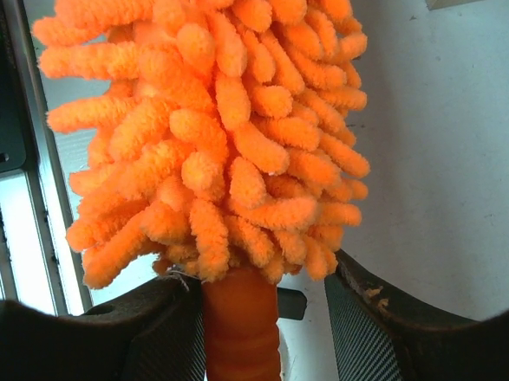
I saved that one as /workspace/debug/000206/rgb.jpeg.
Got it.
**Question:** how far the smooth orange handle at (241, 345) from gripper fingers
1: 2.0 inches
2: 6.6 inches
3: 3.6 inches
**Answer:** 1

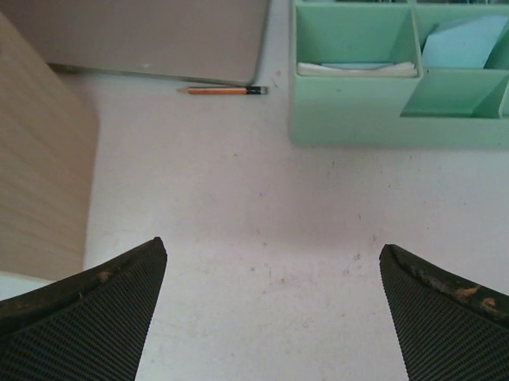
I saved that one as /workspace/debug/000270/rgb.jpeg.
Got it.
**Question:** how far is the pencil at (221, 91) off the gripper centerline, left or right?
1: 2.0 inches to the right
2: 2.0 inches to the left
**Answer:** 2

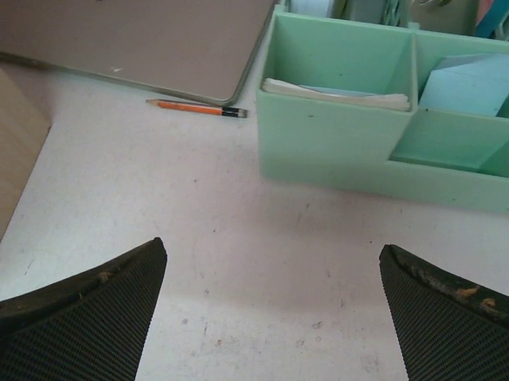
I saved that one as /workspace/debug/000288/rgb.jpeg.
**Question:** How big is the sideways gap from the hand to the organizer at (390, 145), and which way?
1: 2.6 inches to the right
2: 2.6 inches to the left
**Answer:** 1

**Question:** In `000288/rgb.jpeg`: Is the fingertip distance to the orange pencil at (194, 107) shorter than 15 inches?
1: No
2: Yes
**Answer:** 2

